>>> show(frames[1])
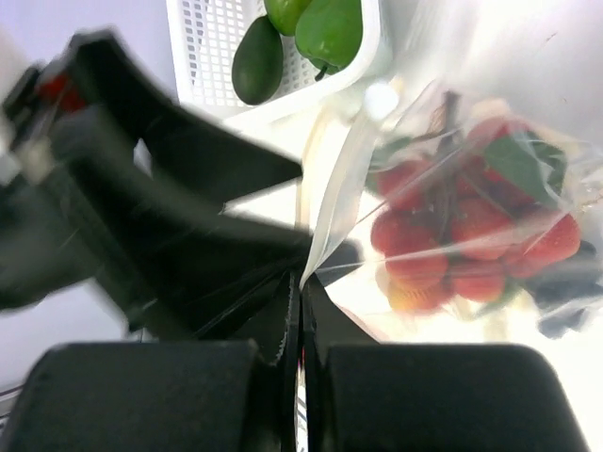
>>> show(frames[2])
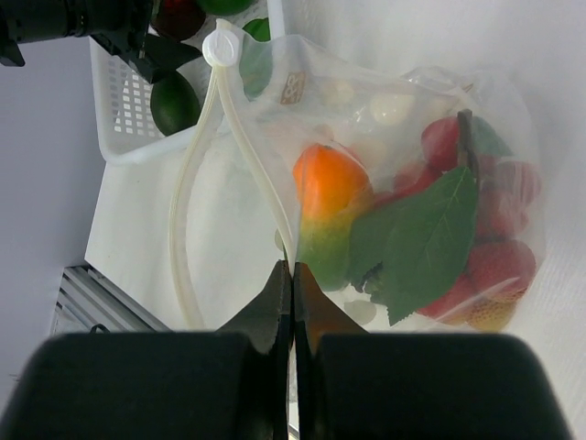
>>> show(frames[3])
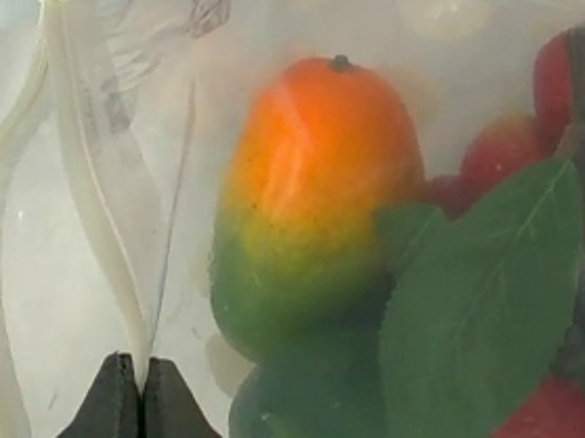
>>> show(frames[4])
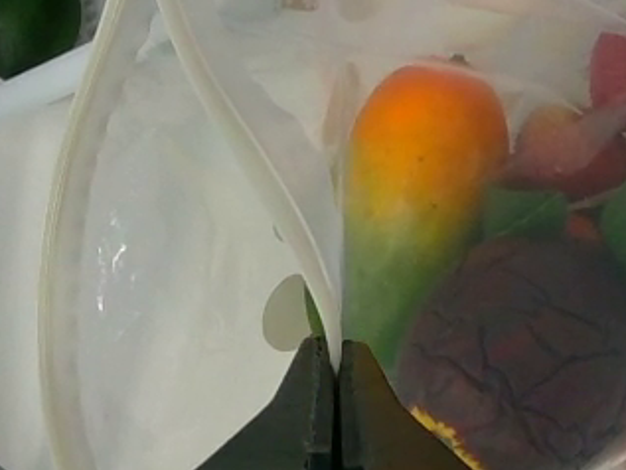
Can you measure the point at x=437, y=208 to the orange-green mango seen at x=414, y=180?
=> 1.2 centimeters
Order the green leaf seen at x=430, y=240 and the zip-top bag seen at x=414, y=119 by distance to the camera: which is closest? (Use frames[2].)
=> The green leaf
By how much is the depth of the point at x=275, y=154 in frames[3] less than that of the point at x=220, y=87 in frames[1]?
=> 21.5 centimeters
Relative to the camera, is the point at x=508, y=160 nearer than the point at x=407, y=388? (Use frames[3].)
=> Nope
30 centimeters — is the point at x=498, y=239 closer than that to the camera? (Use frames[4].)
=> Yep
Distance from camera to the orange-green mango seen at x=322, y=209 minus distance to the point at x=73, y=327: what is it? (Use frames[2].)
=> -40.9 centimeters
